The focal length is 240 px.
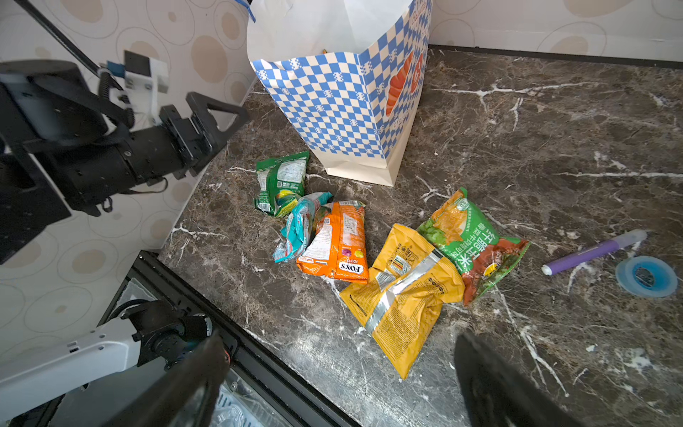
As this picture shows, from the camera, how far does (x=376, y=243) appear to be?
1.505 ft

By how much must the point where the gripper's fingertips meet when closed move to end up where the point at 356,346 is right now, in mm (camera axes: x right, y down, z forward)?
(28, 168, 321)

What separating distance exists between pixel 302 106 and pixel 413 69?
0.160 m

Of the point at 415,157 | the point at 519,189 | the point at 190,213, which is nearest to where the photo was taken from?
the point at 519,189

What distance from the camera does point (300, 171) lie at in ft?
1.742

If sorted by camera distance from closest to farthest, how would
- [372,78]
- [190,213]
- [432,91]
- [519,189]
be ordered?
[372,78] < [519,189] < [432,91] < [190,213]

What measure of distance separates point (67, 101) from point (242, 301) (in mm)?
408

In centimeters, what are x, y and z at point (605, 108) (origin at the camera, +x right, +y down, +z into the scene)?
(45.2, -16.4, 40.7)

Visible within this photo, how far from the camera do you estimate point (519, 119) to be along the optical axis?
446mm

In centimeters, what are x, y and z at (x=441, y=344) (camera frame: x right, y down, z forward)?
(16.1, 19.6, 37.9)

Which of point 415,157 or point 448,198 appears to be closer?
point 448,198

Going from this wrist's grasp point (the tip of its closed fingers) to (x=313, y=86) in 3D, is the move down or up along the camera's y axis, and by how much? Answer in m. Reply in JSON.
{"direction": "up", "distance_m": 0.196}

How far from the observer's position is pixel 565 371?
1.065ft

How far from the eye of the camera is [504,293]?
0.373 m

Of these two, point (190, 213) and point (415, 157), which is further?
point (190, 213)

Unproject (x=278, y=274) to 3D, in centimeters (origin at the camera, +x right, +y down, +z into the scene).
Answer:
(-12.9, 12.3, 50.5)

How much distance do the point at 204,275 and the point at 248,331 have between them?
17.8cm

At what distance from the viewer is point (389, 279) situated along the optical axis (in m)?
0.392

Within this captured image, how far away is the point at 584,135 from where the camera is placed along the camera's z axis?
1.326 ft

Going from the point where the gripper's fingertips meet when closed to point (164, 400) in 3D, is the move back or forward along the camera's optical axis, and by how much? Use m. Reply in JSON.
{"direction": "back", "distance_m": 0.030}

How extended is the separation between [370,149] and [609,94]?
16.91 inches

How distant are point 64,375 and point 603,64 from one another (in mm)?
950

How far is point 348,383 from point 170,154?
420 millimetres

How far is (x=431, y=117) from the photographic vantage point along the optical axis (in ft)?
1.651

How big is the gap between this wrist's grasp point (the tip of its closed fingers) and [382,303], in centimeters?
29.1

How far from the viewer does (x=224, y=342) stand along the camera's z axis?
488mm

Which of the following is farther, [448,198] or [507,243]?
[448,198]
